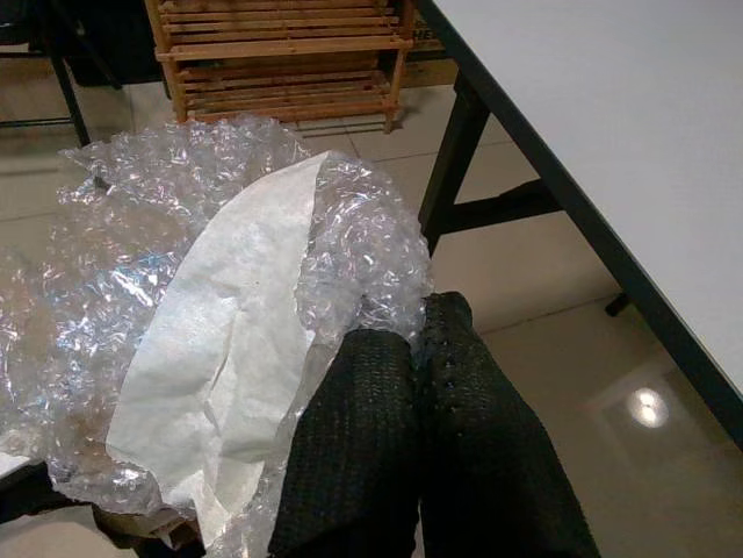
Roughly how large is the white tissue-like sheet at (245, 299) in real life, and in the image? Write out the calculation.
Real span: about 8.6 cm
Edge pixels: (163, 498), (303, 162)
Span in pixels = sqrt((303 - 163)^2 + (498 - 162)^2) = 364 px
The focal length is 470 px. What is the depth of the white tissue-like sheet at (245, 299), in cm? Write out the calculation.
Distance = focal length * real span / span in pixels = 470 * 8.6 / 364 = 11.1 cm
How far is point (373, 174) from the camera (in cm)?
10.5
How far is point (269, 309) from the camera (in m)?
0.099
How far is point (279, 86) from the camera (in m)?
1.243
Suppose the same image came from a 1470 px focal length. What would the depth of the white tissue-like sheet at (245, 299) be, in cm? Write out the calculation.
Distance = focal length * real span / span in pixels = 1470 * 8.6 / 364 = 34.7 cm
